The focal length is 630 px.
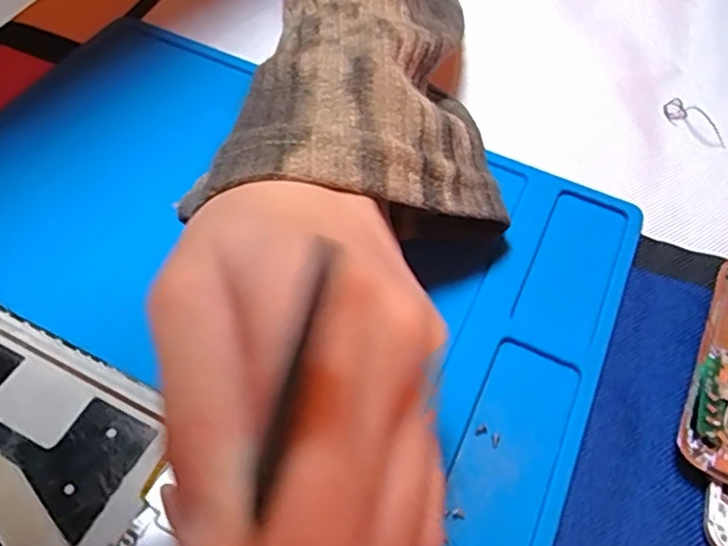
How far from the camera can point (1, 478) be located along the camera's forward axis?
0.556 feet

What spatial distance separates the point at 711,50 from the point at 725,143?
6.2 cm

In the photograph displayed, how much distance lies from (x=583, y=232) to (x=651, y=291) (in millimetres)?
29

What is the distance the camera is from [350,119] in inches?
6.64

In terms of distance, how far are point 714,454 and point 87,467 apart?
6.36 inches

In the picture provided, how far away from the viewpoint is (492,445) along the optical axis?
0.177m

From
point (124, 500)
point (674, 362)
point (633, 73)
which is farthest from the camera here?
point (633, 73)

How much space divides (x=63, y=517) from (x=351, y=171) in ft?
0.364

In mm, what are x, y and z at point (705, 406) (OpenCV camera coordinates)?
(92, 35, 169)

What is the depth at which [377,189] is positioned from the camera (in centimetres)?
16.4

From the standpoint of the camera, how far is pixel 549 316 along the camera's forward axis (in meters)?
0.196

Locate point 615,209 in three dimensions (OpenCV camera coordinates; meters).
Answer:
(0.090, -0.023, 0.218)

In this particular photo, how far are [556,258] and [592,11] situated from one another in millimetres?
145

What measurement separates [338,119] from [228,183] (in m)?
0.034

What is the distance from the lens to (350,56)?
0.585ft

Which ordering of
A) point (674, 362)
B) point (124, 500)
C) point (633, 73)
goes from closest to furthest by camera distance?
point (124, 500) < point (674, 362) < point (633, 73)

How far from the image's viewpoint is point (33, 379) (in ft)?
0.599

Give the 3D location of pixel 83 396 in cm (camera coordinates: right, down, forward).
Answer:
(-7.6, 3.3, 18.0)

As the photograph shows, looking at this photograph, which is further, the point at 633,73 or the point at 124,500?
the point at 633,73

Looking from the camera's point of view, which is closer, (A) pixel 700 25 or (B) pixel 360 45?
(B) pixel 360 45

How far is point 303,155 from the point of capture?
16.1 centimetres

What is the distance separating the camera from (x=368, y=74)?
0.568 feet

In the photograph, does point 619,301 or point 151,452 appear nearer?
point 151,452
